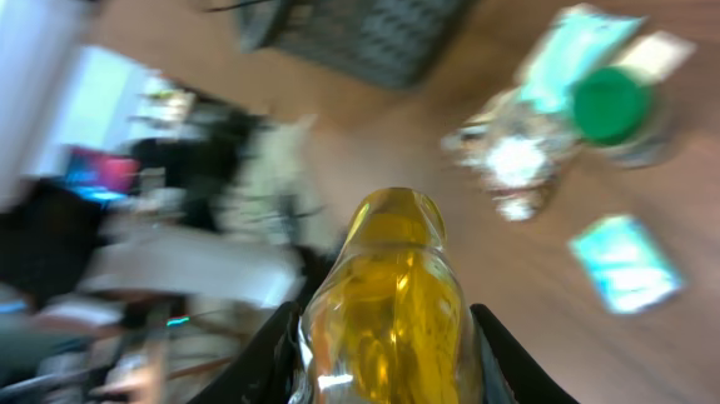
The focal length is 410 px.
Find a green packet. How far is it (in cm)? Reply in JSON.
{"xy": [635, 278], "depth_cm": 32.7}
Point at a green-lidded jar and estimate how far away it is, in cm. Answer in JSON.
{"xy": [619, 109], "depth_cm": 32.0}
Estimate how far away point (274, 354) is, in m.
0.069
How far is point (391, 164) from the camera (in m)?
0.678
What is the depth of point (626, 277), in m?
0.332
